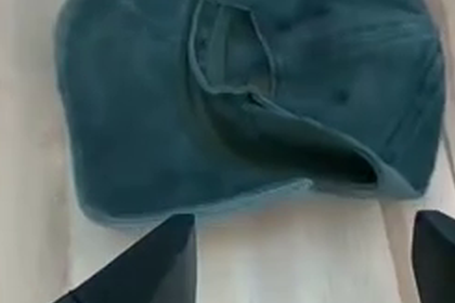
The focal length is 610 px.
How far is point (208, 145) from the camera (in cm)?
33.7
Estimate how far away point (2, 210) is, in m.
0.358
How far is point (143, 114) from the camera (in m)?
0.352
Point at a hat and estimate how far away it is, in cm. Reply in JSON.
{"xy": [251, 60], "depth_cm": 36.2}
